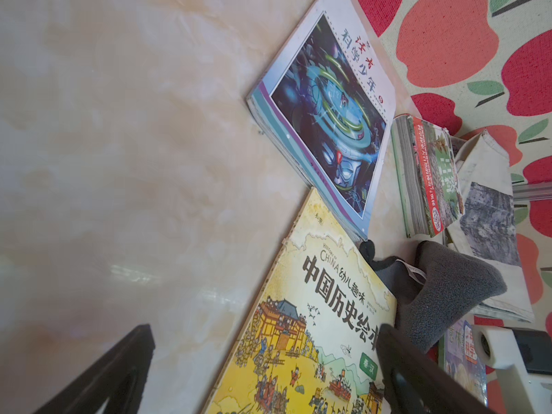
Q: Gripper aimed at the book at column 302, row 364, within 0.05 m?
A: No
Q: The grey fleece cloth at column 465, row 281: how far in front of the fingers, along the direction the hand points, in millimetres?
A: 128 mm
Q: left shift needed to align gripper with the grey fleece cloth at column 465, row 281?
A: No
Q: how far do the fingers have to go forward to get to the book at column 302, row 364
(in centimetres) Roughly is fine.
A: 5 cm
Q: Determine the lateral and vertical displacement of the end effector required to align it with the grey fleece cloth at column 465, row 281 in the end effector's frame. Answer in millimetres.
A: 221 mm right and 98 mm down
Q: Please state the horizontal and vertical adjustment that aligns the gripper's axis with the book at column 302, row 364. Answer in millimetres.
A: 30 mm right and 106 mm down
